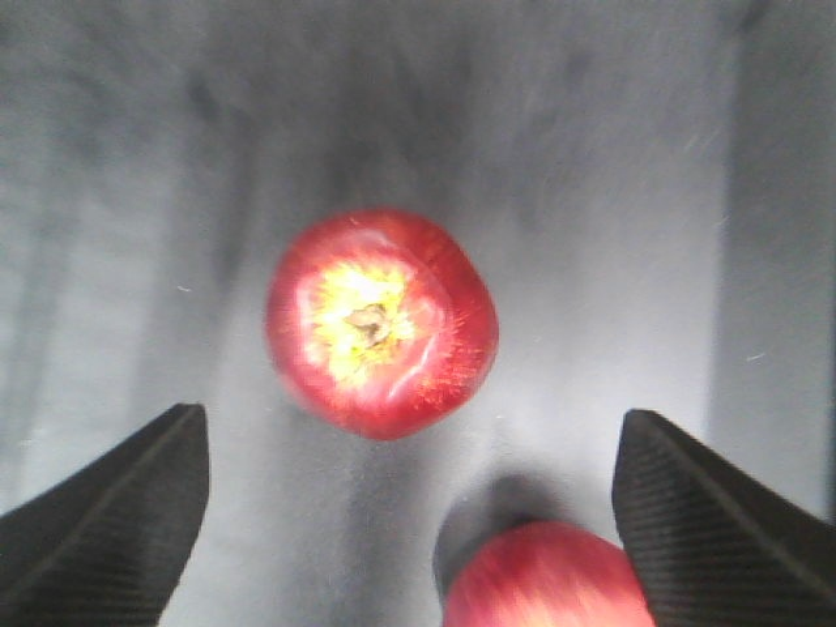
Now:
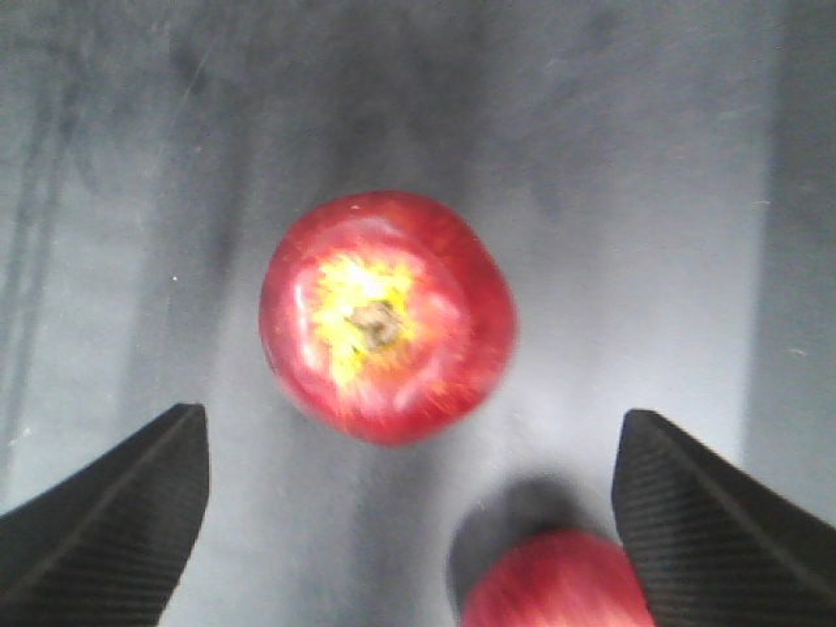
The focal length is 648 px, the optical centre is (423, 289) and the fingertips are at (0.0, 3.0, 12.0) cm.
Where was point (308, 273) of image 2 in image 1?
[311, 279]
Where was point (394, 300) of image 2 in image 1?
[388, 303]
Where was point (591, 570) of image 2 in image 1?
[567, 554]
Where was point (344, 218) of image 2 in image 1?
[344, 231]
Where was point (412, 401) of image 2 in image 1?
[403, 395]
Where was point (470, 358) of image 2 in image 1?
[456, 357]
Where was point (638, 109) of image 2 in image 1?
[609, 138]
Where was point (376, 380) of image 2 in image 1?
[371, 376]
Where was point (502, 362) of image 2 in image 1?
[485, 363]
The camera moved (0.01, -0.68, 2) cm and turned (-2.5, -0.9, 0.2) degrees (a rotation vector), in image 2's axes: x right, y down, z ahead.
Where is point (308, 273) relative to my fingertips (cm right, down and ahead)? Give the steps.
Match in image 1: (311, 279)
Lens distortion: small
Corrected for the turn = (311, 279) rotated by (2.5, 0.9, -0.2) degrees = (321, 251)
Disparity in y = 251 - 273 = -22 px
Pixels from centre = 251 - 289 = -38 px
Depth = (focal length * move down - pixels from centre * move ahead) / disparity = (648 * (-0.68) - (-38) * 2) / (-22) = (-440.64 - (-76)) / (-22) = -364.64 / (-22) = 16.6 cm
Right of the camera = (x - centre x) * depth / focal length = (308 - 423) * 16.6 / 648 = -2.9 cm
Down from the camera = (y - centre y) * depth / focal length = (273 - 289) * 16.6 / 648 = -0.4 cm
From the fingertips = (right, down, depth) - fingertips = (-2.9, -0.4, 16.6) - (0.0, 3.0, 12.0) = (-2.9, -3.4, 4.6) cm
Between the fingers? no
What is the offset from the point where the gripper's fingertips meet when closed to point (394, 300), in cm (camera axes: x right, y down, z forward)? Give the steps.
Match in image 1: (388, 303)
Lens distortion: small
Corrected for the turn = (388, 303) rotated by (2.5, 0.9, -0.2) degrees = (398, 275)
Disparity in y = 275 - 300 = -25 px
Pixels from centre = 275 - 289 = -14 px
Depth = (focal length * move down - pixels from centre * move ahead) / disparity = (648 * (-0.68) - (-14) * 2) / (-25) = (-440.64 - (-28)) / (-25) = -412.64 / (-25) = 16.5 cm
Right of the camera = (x - centre x) * depth / focal length = (394 - 423) * 16.5 / 648 = -0.7 cm
Down from the camera = (y - centre y) * depth / focal length = (300 - 289) * 16.5 / 648 = 0.3 cm
From the fingertips = (right, down, depth) - fingertips = (-0.7, 0.3, 16.5) - (0.0, 3.0, 12.0) = (-0.7, -2.7, 4.5) cm
Between the fingers? no
